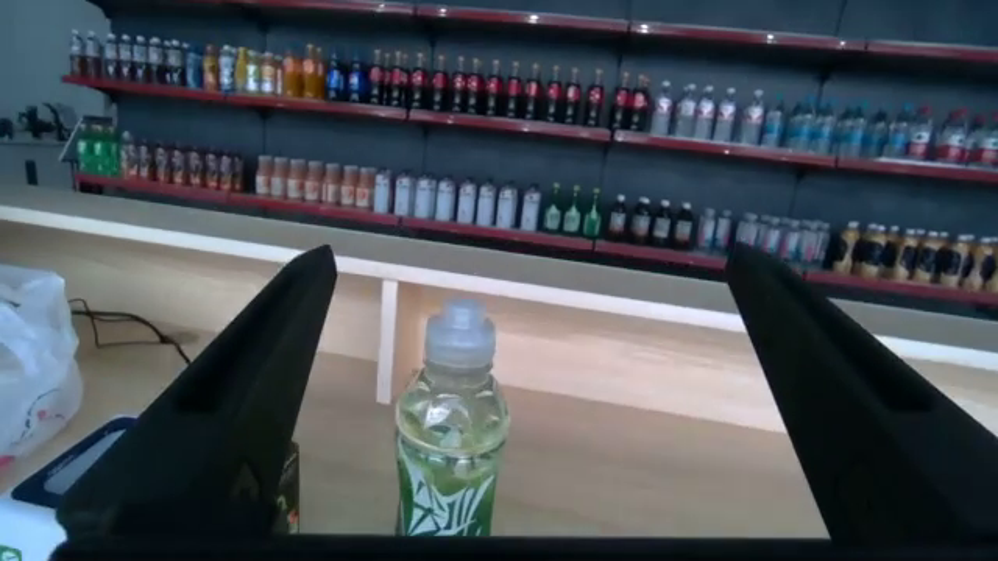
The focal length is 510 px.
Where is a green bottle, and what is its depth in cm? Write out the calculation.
Location: (449, 421)
Endpoints: (395, 417), (509, 417)
Size in the image = 509 - 395 = 114 px
Physical size ≈ 5.6 cm
Distance from the camera = focal length × physical size / size in the image = 510 × 5.6 / 114 = 25.1 cm
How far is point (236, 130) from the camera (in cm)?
238.2
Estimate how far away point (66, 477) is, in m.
0.349
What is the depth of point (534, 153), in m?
2.179
